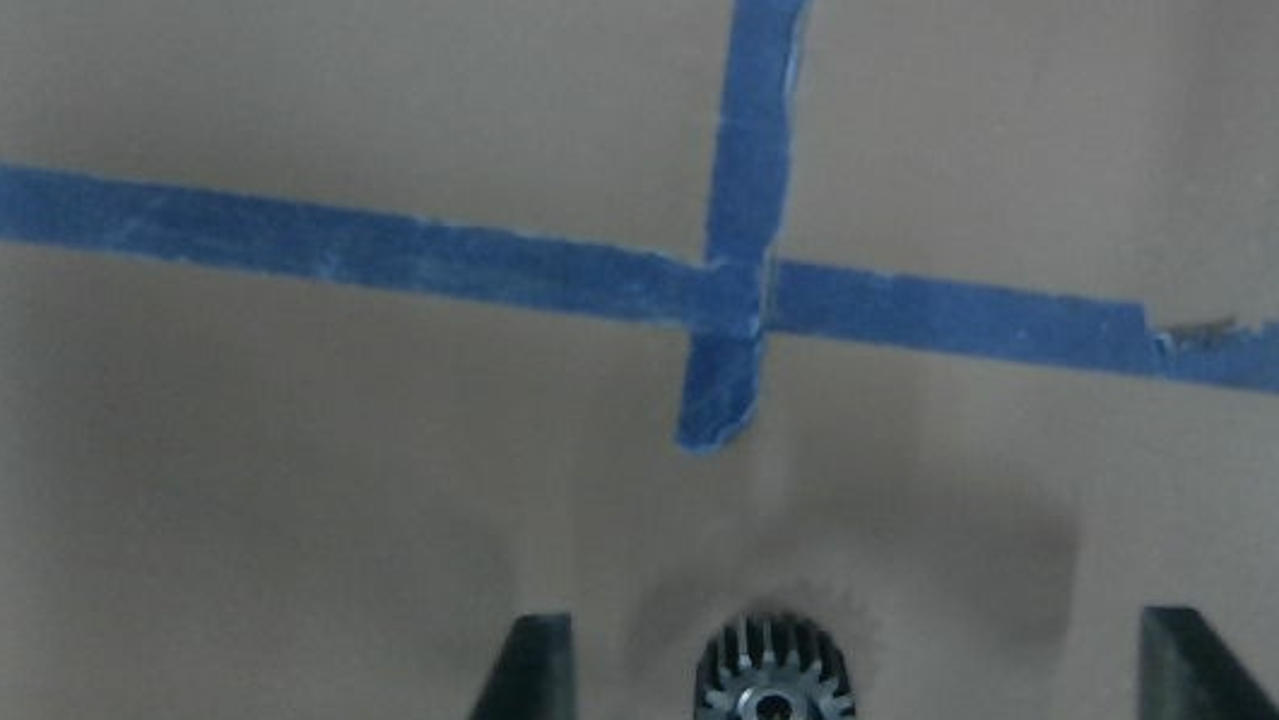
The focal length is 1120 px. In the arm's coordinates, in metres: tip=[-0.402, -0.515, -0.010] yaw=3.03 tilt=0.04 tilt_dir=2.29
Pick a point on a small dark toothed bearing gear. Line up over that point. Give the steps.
Small dark toothed bearing gear: pixel (771, 685)
Going straight down, the gripper lands at: (851, 650)
Gap right in the picture ≈ -0.012 m
Gap up in the picture ≈ 0.002 m
Picture right, in the arm's axes = (cos(yaw), sin(yaw)) = (cos(3.03), sin(3.03)) = (-0.994, 0.111)
Picture up, in the arm's axes = (-sin(yaw), cos(yaw)) = (-0.111, -0.994)
Move = gap right × picture right + gap up × picture up = -0.012 × (-0.994, 0.111) + 0.002 × (-0.111, -0.994) = (0.012, -0.003) m
New position = tip + move = (-0.402, -0.515) + (0.012, -0.003) = (-0.390, -0.518) m
Distance to move = √(0.012² + (-0.003)²) = 0.012 m
Lined up before the move (within 0.02 m)? 0.012 < 0.02, so yes
